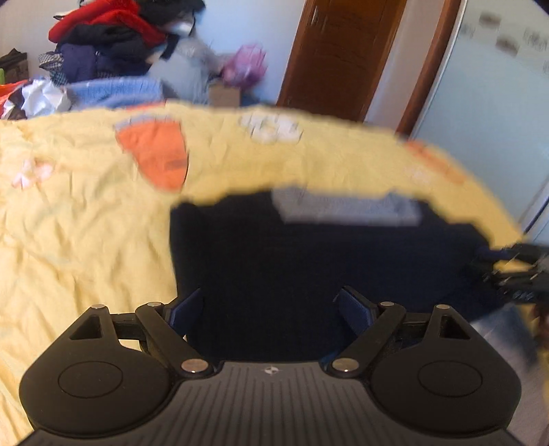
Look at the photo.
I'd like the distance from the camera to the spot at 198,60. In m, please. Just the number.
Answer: 1.244
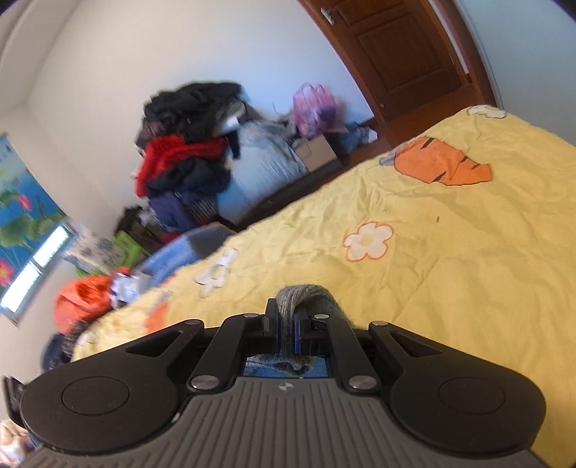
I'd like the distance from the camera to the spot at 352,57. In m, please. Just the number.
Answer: 1.510
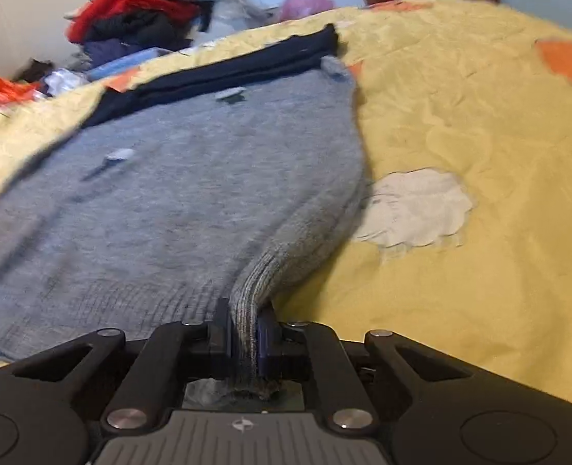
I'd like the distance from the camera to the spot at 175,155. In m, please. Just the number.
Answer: 0.305
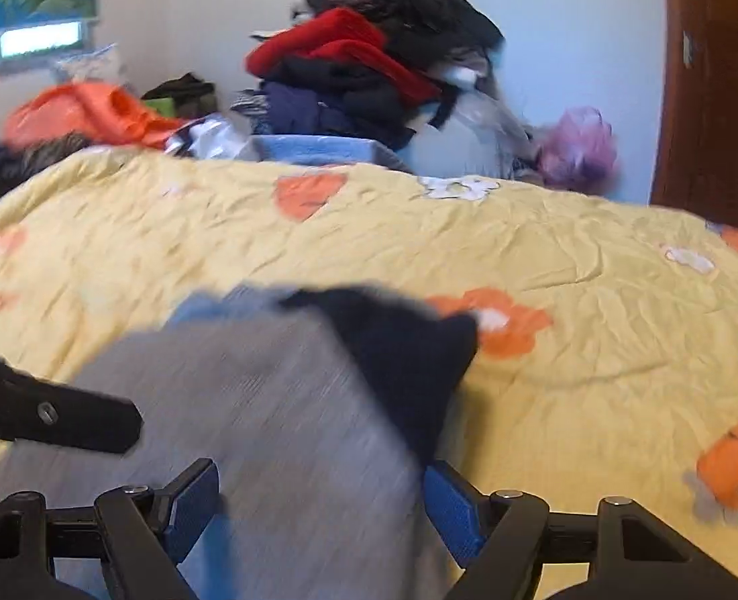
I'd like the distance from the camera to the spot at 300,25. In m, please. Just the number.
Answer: 1.591
